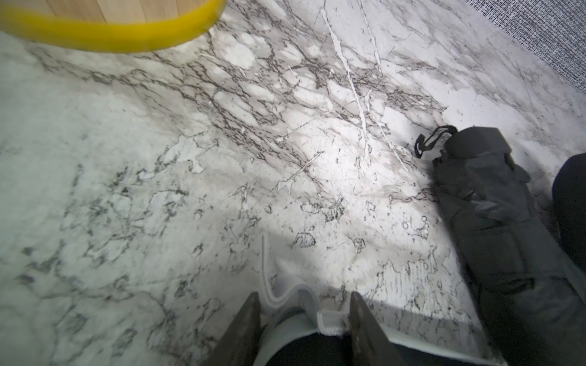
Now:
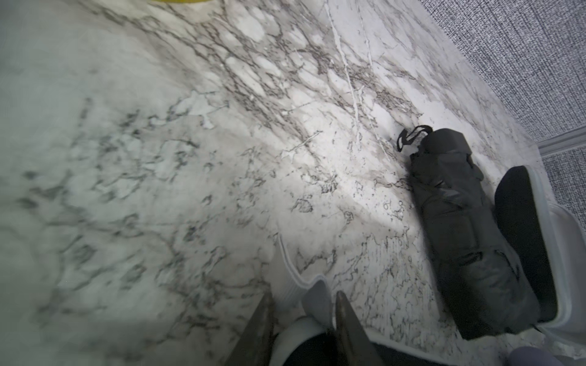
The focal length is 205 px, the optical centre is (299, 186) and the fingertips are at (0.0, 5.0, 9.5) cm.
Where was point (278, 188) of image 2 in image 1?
[275, 224]
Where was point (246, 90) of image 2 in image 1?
[237, 123]
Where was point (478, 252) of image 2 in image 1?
[528, 278]
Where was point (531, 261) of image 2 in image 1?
out of view
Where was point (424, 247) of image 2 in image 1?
[458, 268]
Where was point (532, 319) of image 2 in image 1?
out of view
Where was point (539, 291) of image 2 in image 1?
out of view
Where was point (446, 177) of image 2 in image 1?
[478, 186]
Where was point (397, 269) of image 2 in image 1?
[423, 298]
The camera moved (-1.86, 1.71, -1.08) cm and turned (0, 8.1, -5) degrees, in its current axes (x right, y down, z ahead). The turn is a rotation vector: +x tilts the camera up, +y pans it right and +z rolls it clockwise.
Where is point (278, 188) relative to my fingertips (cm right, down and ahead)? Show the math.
Same point in image 1: (275, 224)
Lens distortion: small
Without the rotation = (275, 224) rotated by (0, -8.1, 5) degrees = (242, 221)
Parallax in x = 242 - 278 = -36 px
Pixels from centre = 242 - 299 = -57 px
Depth = (focal length × move right - pixels from centre × move ahead) / parallax = (205 × (-1.86) - (-57) × (-1.08)) / (-36) = (-381.3 - 61.56) / (-36) = -442.86 / (-36) = 12.3 cm
Right of the camera = (x - centre x) × depth / focal length = (278 - 299) × 12.3 / 205 = -1.3 cm
Down from the camera = (y - centre y) × depth / focal length = (188 - 186) × 12.3 / 205 = 0.1 cm
Offset = (right, down, depth) - fingertips = (-1.3, 0.1, 12.3) - (0.0, 5.0, 9.5) = (-1.3, -4.9, 2.8) cm
Between the fingers? no
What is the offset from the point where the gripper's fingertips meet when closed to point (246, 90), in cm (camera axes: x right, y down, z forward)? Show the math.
Same point in image 1: (237, 123)
Lens distortion: small
Without the rotation = (237, 123) rotated by (0, -8.1, 5) degrees = (210, 113)
Parallax in x = 210 - 246 = -36 px
Pixels from centre = 210 - 299 = -89 px
Depth = (focal length × move right - pixels from centre × move ahead) / parallax = (205 × (-1.86) - (-89) × (-1.08)) / (-36) = (-381.3 - 96.12) / (-36) = -477.42 / (-36) = 13.3 cm
Right of the camera ≈ -3.4 cm
Down from the camera ≈ -5.8 cm
Offset = (right, down, depth) - fingertips = (-3.4, -5.8, 13.3) - (0.0, 5.0, 9.5) = (-3.4, -10.8, 3.8) cm
Between the fingers? no
